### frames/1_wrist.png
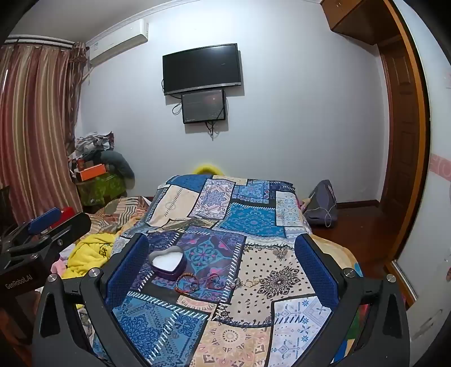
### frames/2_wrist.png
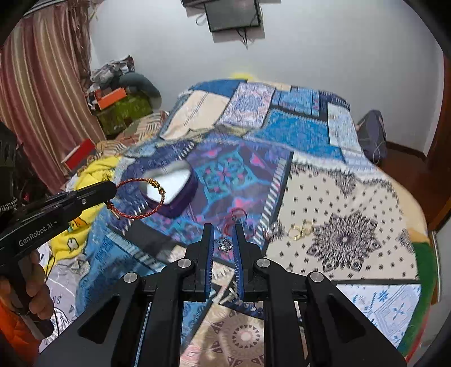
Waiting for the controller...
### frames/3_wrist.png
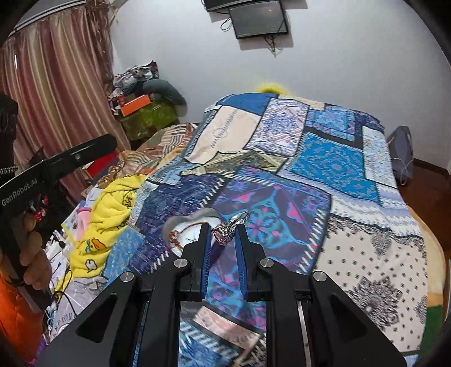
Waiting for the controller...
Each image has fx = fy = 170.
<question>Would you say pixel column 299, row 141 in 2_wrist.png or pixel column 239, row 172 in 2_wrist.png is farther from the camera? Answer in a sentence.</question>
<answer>I'd go with pixel column 299, row 141 in 2_wrist.png.</answer>
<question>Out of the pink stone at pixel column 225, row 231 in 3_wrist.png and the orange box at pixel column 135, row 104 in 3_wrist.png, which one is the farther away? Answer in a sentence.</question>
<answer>The orange box, it's more distant.</answer>
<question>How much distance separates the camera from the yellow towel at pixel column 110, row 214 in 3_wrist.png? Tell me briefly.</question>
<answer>Somewhere near 0.47 meters.</answer>
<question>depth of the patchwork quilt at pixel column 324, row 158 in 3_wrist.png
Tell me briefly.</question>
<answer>Roughly 0.45 meters.</answer>
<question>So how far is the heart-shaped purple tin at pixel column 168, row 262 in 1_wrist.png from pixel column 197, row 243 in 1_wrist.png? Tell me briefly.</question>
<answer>Best guess: 0.11 meters.</answer>
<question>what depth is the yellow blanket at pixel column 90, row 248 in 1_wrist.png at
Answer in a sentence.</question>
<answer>It's about 0.52 meters away.</answer>
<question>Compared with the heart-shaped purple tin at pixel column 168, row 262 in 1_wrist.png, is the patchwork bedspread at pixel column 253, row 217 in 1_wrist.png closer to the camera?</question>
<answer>No.</answer>
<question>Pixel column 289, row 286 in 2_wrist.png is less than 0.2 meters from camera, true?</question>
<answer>Yes.</answer>
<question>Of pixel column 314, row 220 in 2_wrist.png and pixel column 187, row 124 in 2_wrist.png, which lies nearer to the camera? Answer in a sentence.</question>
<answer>Pretty sure it's pixel column 314, row 220 in 2_wrist.png.</answer>
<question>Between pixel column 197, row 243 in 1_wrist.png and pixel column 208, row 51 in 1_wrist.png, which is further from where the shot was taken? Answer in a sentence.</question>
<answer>Pixel column 208, row 51 in 1_wrist.png is more distant.</answer>
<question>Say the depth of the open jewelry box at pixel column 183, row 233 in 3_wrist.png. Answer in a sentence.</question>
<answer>It's 0.26 meters away.</answer>
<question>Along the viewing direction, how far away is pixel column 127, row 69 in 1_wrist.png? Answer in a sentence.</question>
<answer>I'd estimate 1.42 meters.</answer>
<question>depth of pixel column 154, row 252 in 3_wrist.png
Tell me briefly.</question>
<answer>Looks like 0.28 meters.</answer>
